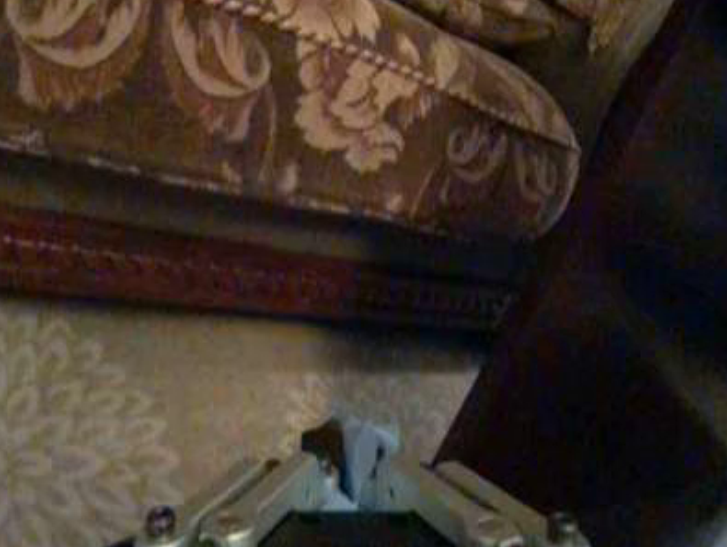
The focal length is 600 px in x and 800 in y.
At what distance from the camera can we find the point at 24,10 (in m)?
0.537

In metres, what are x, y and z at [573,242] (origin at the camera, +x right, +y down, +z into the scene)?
(0.216, -0.025, 0.644)

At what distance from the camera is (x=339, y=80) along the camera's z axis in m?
0.761

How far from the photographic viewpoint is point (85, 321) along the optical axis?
829 millimetres

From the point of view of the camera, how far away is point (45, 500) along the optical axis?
0.645 meters

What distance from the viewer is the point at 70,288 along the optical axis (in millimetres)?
770

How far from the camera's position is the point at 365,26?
0.793 metres

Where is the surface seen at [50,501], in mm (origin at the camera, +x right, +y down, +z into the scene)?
(-351, 192, 645)

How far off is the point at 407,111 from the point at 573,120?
1.526 feet

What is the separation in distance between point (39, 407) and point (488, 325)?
89.6cm

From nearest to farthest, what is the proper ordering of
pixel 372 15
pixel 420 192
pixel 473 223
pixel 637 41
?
pixel 372 15
pixel 420 192
pixel 473 223
pixel 637 41

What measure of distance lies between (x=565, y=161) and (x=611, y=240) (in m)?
0.460

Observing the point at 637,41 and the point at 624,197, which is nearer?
the point at 624,197

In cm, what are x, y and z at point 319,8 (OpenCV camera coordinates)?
(-5.7, -25.1, 74.4)

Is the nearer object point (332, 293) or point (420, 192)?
point (420, 192)

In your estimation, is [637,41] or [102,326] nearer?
[102,326]

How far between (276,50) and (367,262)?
414 mm

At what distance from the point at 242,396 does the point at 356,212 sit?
0.275 m

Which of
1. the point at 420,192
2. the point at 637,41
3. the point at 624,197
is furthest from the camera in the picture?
the point at 637,41

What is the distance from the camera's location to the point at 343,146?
2.608 ft

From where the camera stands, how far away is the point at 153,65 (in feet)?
2.038

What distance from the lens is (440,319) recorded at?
1223 millimetres

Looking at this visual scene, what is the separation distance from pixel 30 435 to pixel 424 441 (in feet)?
2.057
